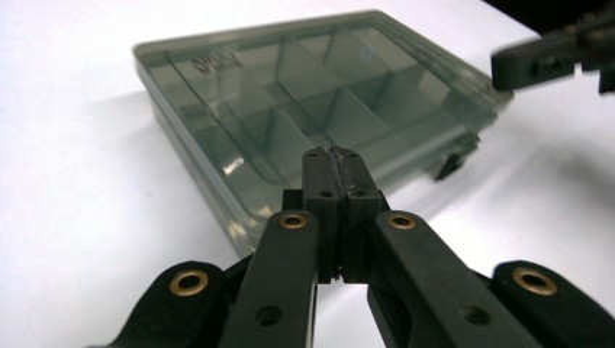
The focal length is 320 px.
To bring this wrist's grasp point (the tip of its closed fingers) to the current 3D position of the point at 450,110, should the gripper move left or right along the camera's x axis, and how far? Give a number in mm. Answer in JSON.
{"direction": "right", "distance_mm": 80}

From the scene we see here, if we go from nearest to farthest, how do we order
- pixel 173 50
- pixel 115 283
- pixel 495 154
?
pixel 115 283 < pixel 173 50 < pixel 495 154

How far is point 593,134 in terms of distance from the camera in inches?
12.43

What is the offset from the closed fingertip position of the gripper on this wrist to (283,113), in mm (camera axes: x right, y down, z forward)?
(-22, -33, 51)

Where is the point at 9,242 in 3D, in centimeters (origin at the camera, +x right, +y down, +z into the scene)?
(-13.4, 3.1, 14.1)

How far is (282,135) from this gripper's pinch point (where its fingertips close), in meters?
0.061

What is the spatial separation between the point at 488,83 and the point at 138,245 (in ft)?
0.782

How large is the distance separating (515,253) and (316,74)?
171mm

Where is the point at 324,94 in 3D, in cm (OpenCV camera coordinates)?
(1.0, -4.9, 19.3)

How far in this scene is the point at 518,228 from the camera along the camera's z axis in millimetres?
214

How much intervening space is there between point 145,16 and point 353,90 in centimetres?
19.7

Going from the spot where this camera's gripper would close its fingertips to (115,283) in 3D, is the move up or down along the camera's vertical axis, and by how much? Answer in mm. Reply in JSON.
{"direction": "down", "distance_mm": 47}

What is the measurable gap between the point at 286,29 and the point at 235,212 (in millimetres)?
149

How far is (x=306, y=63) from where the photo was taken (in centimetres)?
20.1

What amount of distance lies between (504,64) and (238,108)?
0.159 meters

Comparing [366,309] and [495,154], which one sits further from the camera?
[495,154]

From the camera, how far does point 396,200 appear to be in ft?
0.672

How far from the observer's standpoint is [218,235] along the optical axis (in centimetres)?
16.4

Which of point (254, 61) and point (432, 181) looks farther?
point (432, 181)

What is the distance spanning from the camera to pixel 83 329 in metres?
0.127

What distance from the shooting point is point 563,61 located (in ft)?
0.598

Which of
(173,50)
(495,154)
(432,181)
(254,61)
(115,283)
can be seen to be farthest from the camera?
(495,154)

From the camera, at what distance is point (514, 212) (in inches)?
8.78

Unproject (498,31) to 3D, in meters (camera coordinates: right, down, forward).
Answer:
(0.261, -0.196, 0.428)

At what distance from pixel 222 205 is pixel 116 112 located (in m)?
0.119

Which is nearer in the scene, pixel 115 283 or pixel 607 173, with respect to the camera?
pixel 115 283

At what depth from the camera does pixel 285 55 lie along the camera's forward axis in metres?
0.209
